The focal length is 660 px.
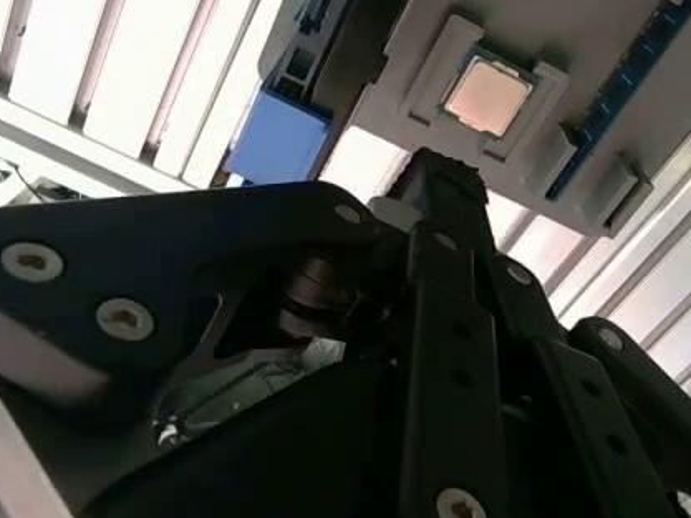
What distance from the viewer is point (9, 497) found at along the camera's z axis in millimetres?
73

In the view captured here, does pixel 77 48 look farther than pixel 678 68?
Yes

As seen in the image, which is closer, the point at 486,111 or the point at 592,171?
the point at 486,111

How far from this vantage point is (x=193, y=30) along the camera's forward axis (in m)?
0.33

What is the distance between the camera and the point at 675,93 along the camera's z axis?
0.31m

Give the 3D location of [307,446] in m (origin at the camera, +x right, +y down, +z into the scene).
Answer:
(-0.004, 0.021, 0.074)

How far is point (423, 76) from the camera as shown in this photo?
308 millimetres

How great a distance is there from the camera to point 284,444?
0.240 feet

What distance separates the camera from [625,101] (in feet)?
0.94

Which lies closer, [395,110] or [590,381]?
[590,381]

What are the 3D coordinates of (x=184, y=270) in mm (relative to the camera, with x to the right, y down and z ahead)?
(-20, 1, 86)

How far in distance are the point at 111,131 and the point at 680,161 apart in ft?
1.00

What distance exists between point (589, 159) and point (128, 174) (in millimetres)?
250

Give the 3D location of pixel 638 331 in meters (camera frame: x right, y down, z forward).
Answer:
(0.184, 0.046, 0.401)

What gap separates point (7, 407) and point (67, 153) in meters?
0.33

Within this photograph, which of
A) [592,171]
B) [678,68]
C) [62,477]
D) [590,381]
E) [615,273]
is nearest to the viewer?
[62,477]

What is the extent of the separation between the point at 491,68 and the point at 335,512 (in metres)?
0.27

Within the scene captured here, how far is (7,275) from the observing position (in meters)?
0.07

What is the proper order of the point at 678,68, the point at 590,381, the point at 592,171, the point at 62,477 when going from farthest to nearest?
the point at 592,171 > the point at 678,68 > the point at 590,381 > the point at 62,477

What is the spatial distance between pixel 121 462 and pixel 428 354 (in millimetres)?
38

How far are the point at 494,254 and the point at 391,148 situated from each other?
0.743 feet

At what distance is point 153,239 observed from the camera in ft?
0.29

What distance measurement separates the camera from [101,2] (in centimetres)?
32.2
